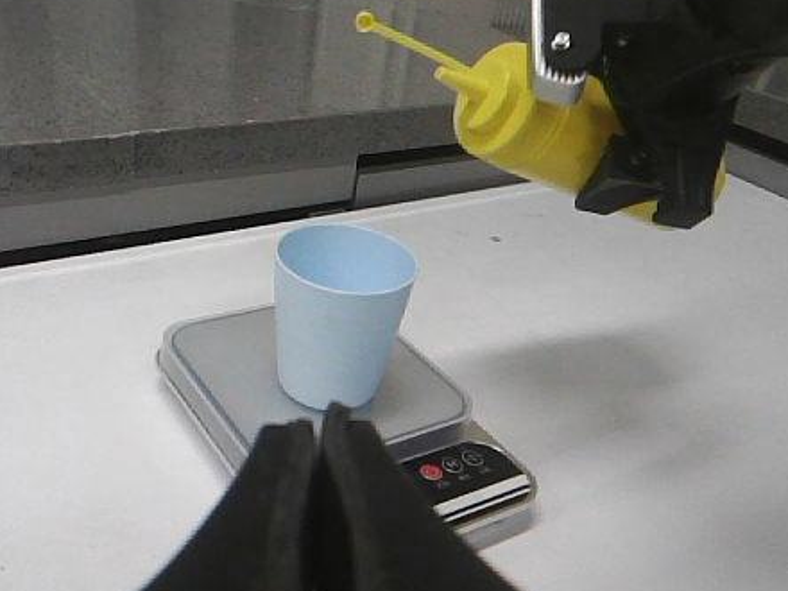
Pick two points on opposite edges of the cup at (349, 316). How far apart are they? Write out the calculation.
True size ≈ 6.4 cm
Edge pixels: (276, 316), (400, 316)
Size in the image = 400 − 276 = 124 px
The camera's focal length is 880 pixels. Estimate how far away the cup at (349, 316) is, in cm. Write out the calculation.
Distance = focal length × true size ÷ size in the image = 880 × 6.4 ÷ 124 = 45.4 cm
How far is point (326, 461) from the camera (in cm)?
11.6
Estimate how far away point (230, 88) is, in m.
0.750
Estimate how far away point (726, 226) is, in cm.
86.1
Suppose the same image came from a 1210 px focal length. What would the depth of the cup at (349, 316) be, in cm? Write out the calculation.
Distance = focal length × true size ÷ size in the image = 1210 × 6.4 ÷ 124 = 62.5 cm
